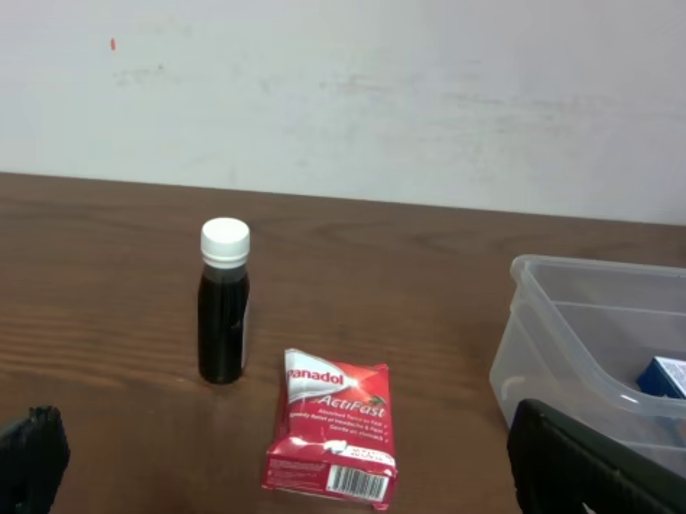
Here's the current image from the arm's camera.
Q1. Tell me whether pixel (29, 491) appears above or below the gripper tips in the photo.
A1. In the photo, pixel (29, 491) is below the gripper tips.

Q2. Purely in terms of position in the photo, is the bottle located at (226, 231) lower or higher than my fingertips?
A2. In the photo, the bottle located at (226, 231) appears higher than the fingertips.

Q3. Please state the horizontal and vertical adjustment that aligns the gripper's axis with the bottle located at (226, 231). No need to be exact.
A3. It's 3 centimeters to the left and 4 centimeters down in the gripper's frame.

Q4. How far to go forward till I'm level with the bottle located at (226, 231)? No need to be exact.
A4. 19 centimeters forward.

